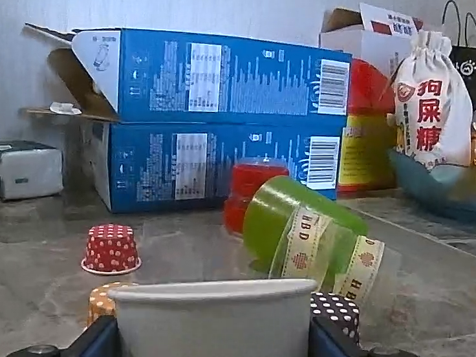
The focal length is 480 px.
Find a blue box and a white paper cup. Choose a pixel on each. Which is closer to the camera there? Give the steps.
Blue box: pixel (145, 166), depth ≈ 53.7 cm
White paper cup: pixel (213, 356), depth ≈ 12.0 cm
Comparison: 12.0 < 53.7
Closer: white paper cup
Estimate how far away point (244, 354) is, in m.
0.120
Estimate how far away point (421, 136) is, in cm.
54.8
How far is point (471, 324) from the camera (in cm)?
30.1
